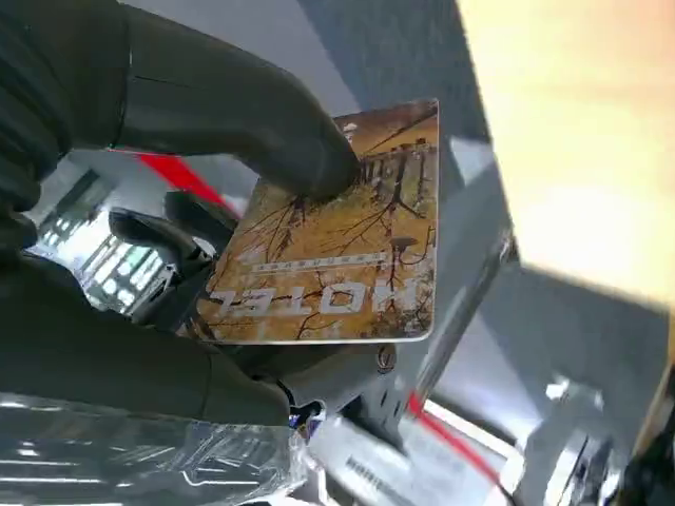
Q1. In terms of distance to the camera, which is greater: the surface at (x=463, y=477) or the surface at (x=542, y=468)? Tell me briefly.
A1. The more distant is the surface at (x=463, y=477).

Q2. Is the surface at (x=544, y=451) in front of the surface at (x=441, y=356), as seen from the camera?
A2. No

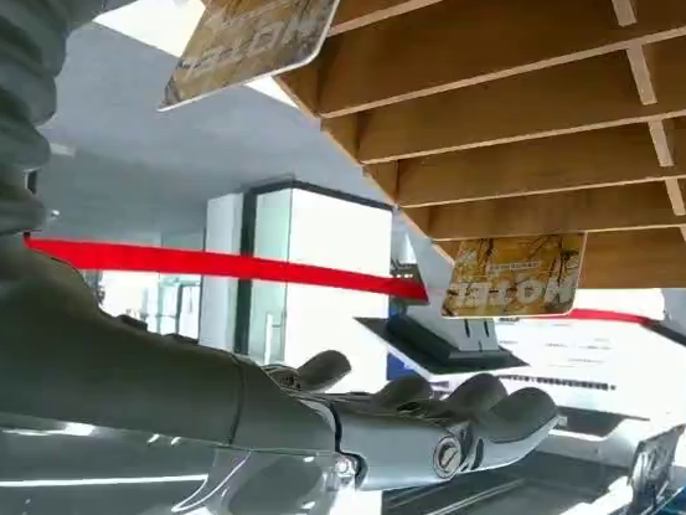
Q3. In terms of distance to the camera, which is greater: the surface at (x=222, y=299) or the surface at (x=613, y=104)? Tell me briefly.
A3. The more distant is the surface at (x=222, y=299).

Q4. Is the surface at (x=614, y=256) in front of the surface at (x=277, y=310), as seen from the camera?
A4. Yes

